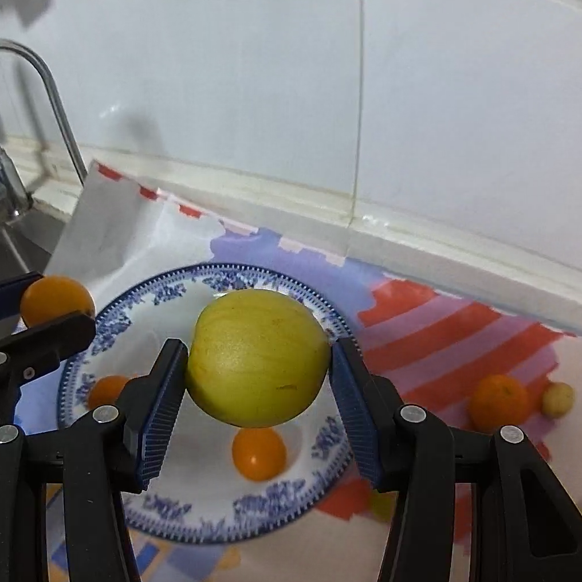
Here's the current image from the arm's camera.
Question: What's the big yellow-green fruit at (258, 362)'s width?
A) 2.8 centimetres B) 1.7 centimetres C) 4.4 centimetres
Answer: C

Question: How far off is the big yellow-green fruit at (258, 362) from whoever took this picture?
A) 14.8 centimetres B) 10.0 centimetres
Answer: B

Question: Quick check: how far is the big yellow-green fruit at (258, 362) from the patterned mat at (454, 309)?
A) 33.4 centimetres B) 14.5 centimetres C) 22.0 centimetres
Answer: C

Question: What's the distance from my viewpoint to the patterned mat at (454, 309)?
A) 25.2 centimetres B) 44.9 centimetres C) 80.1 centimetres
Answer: A

